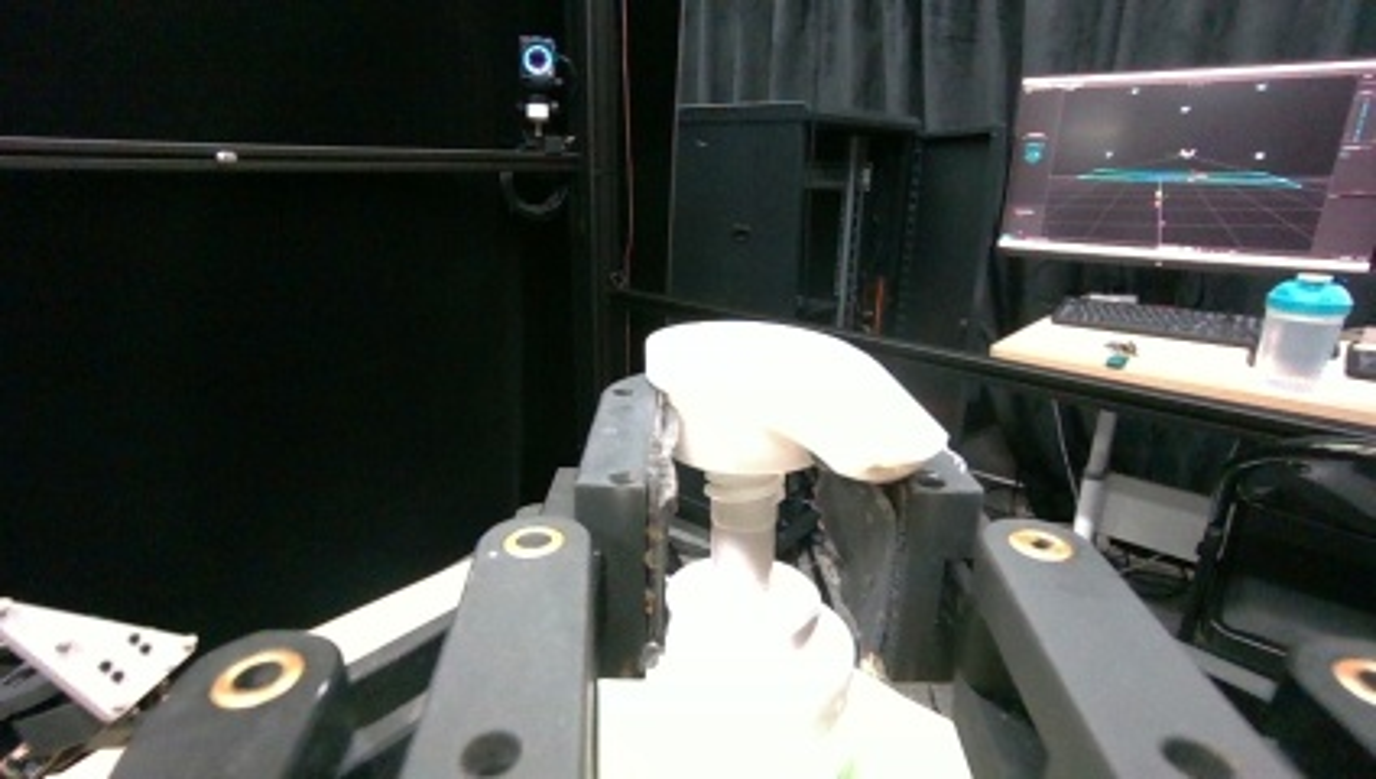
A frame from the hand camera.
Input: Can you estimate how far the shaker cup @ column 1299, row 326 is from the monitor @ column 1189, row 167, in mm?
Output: 487
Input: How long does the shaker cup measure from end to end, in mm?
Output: 160
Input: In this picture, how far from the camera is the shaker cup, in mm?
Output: 961
